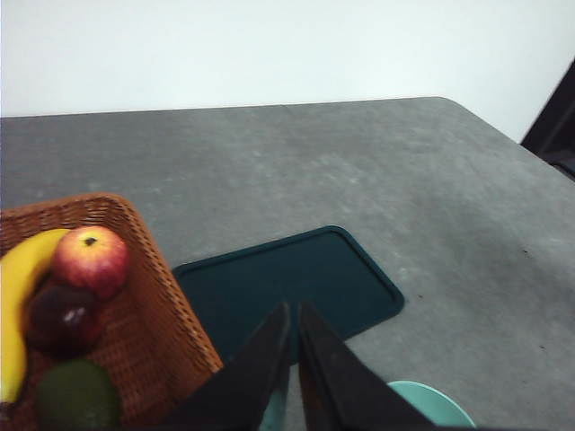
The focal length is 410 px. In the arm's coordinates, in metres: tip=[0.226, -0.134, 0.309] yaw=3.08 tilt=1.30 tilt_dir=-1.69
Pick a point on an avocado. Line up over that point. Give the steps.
Avocado: at (76, 395)
Going straight down, the gripper lands: below the image
Gap right in the image ≈ -0.123 m
Gap up in the image ≈ 0.085 m
Image right, in the arm's axes = (cos(yaw), sin(yaw)) = (cos(3.08), sin(3.08)) = (-0.998, 0.062)
Image up, in the arm's axes = (-sin(yaw), cos(yaw)) = (-0.062, -0.998)
Move = gap right × image right + gap up × image up = -0.123 × (-0.998, 0.062) + 0.085 × (-0.062, -0.998) = (0.117, -0.092) m
New position = tip + move = (0.226, -0.134) + (0.117, -0.092) = (0.343, -0.226) m
Distance to move = √(0.117² + (-0.092)²) = 0.149 m
Lined up already (within 0.02 m)? 0.149 ≥ 0.02, so no
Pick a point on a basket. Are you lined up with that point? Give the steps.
Basket: at (163, 306)
Going straight down, the gripper lands: below the image
Gap right in the image ≈ -0.085 m
Gap up in the image ≈ 0.180 m
Image right, in the arm's axes = (cos(yaw), sin(yaw)) = (cos(3.08), sin(3.08)) = (-0.998, 0.062)
Image up, in the arm's axes = (-sin(yaw), cos(yaw)) = (-0.062, -0.998)
Move = gap right × image right + gap up × image up = -0.085 × (-0.998, 0.062) + 0.180 × (-0.062, -0.998) = (0.074, -0.185) m
New position = tip + move = (0.226, -0.134) + (0.074, -0.185) = (0.300, -0.319) m
Distance to move = √(0.074² + (-0.185)²) = 0.199 m
Lined up (within 0.02 m)? 0.199 ≥ 0.02, so no
